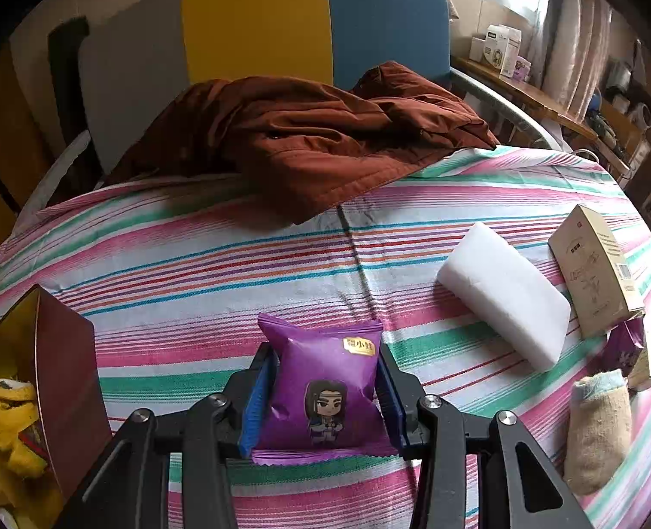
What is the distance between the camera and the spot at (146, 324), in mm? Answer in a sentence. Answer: The camera sees the spot at (146, 324) at a depth of 128mm.
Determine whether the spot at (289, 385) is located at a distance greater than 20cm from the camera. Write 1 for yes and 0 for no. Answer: 0
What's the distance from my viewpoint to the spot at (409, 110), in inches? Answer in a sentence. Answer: The z-distance from the camera to the spot at (409, 110) is 7.7in.
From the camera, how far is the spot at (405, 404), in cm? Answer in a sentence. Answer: The estimated depth of the spot at (405, 404) from the camera is 7.1cm.
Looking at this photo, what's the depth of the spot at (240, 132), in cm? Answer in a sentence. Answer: In this image, the depth of the spot at (240, 132) is roughly 15.5cm.
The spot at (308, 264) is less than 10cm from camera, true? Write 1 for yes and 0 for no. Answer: 0
